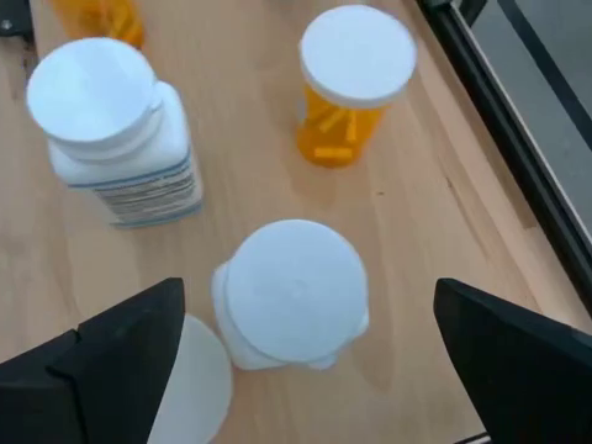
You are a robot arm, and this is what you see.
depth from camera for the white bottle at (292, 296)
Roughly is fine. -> 4 in
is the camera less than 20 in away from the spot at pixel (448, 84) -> Yes
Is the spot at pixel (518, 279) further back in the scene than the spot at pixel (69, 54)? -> Yes
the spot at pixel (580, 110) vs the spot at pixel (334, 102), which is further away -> The spot at pixel (580, 110)
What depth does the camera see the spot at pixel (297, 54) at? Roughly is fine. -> 9 in
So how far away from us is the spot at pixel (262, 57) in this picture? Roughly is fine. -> 9 in
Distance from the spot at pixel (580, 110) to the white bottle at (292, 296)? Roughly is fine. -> 69 in
